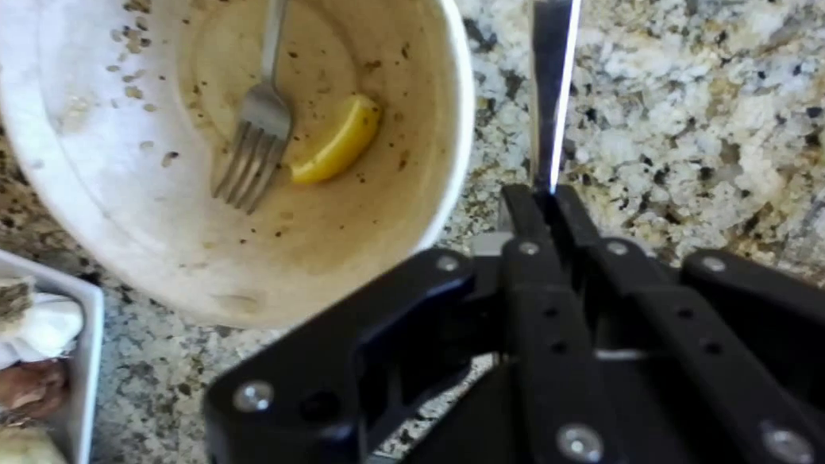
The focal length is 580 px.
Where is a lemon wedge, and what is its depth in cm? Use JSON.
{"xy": [346, 141], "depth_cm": 27.3}
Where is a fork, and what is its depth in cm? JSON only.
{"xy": [264, 114], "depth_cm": 28.4}
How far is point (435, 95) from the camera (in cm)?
23.7
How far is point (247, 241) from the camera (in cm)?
27.8
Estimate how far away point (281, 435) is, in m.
0.082
